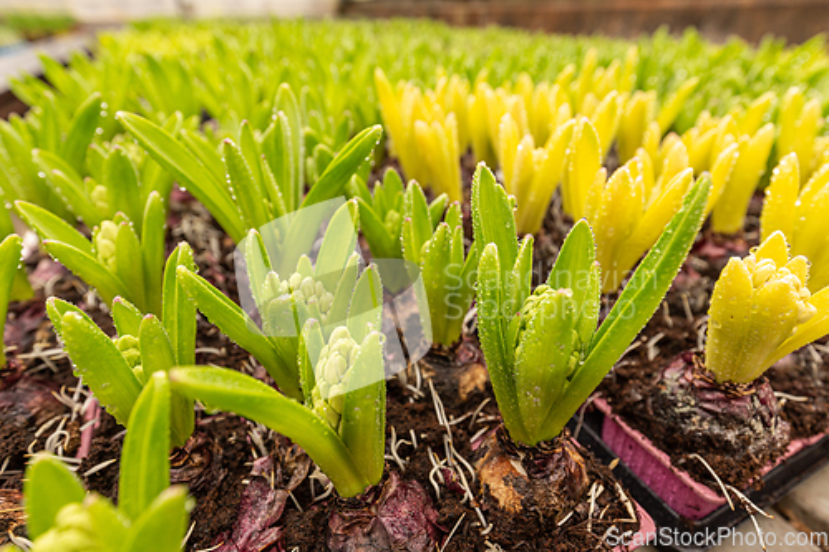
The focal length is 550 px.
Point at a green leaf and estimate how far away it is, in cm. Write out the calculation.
Pixel: (635, 304)
Edge pixels: (552, 433), (708, 178)
Span in the image = sqrt((708 - 552)^2 + (433 - 178)^2) = 299 px
Physical span ≈ 11.9 cm
Distance from the camera = focal length * physical span / span in the image = 550 * 11.9 / 299 = 21.9 cm
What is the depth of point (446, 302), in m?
0.298
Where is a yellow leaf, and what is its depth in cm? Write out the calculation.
Pixel: (728, 320)
Edge pixels: (720, 380), (736, 259)
Span in the image = sqrt((736 - 720)^2 + (380 - 259)^2) = 122 px
Physical span ≈ 5.7 cm
Distance from the camera = focal length * physical span / span in the image = 550 * 5.7 / 122 = 25.7 cm
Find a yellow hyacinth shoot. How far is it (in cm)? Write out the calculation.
Pixel: (630, 214)
Edge pixels: (602, 289), (652, 168)
Span in the image = sqrt((652 - 602)^2 + (289 - 168)^2) = 131 px
Physical span ≈ 7.3 cm
Distance from the camera = focal length * physical span / span in the image = 550 * 7.3 / 131 = 30.6 cm
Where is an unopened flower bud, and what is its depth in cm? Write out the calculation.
Pixel: (106, 242)
Edge pixels: (106, 221), (106, 266)
Span in the image = 266 - 221 = 45 px
Physical span ≈ 2.5 cm
Distance from the camera = focal length * physical span / span in the image = 550 * 2.5 / 45 = 30.6 cm
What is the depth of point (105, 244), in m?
0.309
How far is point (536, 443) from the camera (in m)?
0.257
